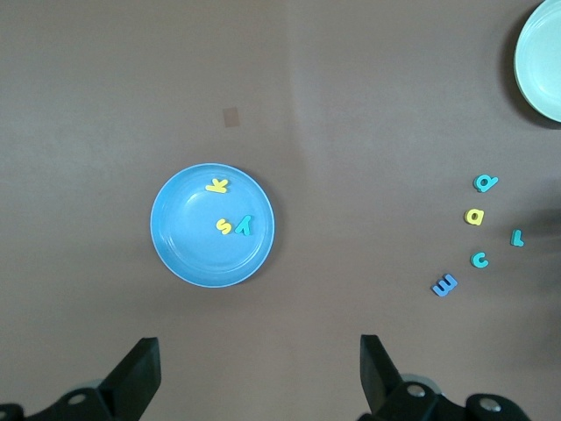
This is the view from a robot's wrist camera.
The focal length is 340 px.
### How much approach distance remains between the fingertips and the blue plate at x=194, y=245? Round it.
about 40 cm

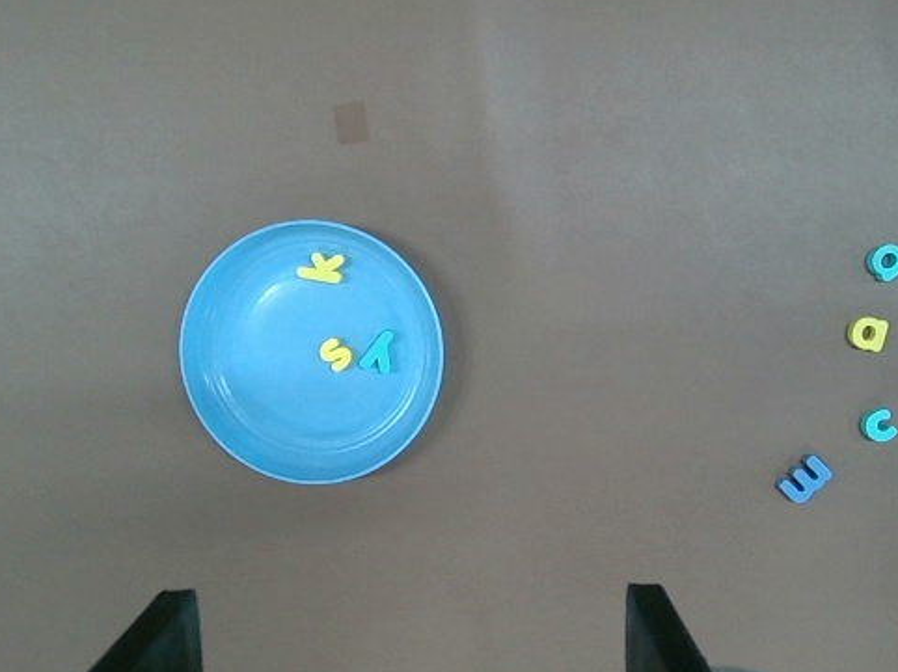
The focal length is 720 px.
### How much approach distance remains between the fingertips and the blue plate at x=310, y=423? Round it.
about 40 cm

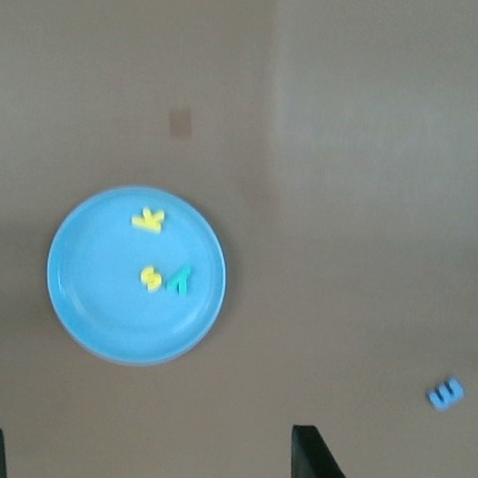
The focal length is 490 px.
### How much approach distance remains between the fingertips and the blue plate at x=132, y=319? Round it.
about 40 cm

